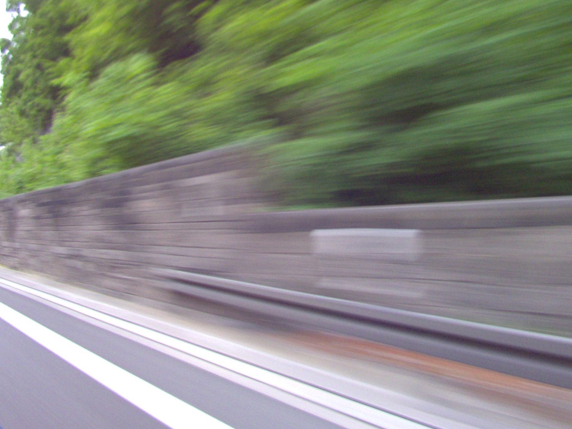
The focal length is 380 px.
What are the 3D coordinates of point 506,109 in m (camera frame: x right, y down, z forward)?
(2.57, -1.18, 4.53)

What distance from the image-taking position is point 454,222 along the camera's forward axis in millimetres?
3983

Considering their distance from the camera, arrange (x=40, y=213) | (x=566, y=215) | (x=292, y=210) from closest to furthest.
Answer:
1. (x=566, y=215)
2. (x=292, y=210)
3. (x=40, y=213)

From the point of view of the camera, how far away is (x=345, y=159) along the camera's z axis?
304 inches

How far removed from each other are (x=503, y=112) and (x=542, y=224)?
1.84 meters

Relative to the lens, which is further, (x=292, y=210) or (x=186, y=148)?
(x=186, y=148)

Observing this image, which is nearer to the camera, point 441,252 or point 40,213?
point 441,252

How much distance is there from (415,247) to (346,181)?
2.51 m

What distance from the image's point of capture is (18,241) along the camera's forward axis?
12.7 meters

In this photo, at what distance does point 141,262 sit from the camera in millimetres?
6904

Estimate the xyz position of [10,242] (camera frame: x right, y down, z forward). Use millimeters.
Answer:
(-9741, 980, 13399)

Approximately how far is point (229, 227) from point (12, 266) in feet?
37.9

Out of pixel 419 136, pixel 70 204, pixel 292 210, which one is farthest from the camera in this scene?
pixel 70 204

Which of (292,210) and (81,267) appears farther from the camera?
(81,267)

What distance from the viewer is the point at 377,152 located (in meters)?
5.89

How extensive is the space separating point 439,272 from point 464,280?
0.24 meters

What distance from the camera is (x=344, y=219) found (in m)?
4.51

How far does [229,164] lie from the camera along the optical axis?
5.43 m

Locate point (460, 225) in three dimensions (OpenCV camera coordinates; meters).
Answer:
(1.78, 0.11, 3.94)

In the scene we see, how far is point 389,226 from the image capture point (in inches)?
169

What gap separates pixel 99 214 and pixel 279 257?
5.27m

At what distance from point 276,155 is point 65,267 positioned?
23.3 ft

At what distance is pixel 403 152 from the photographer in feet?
21.5
